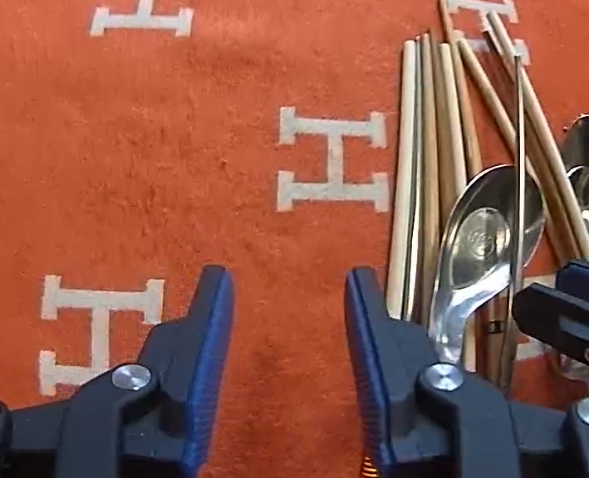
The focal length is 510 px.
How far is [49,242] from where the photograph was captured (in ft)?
0.589

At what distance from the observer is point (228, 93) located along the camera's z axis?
20.6cm

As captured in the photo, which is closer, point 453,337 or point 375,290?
point 375,290

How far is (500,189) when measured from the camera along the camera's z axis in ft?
0.653

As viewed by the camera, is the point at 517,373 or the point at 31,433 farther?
the point at 517,373

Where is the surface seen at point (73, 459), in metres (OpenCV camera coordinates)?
(-0.031, 0.033, 0.065)

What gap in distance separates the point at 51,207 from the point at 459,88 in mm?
187

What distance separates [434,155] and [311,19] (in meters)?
0.085

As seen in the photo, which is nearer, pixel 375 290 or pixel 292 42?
pixel 375 290

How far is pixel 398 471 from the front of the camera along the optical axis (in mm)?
73

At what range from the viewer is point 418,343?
96mm

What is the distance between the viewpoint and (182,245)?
18.9cm

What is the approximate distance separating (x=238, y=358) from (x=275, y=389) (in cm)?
1.8

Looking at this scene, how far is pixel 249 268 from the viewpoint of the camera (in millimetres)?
192

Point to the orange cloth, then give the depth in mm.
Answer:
(154, 119), 198 mm

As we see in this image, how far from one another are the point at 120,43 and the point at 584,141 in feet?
0.722

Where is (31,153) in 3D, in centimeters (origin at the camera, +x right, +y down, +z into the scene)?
(-10.6, -3.1, 18.5)

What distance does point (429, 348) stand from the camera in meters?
0.096
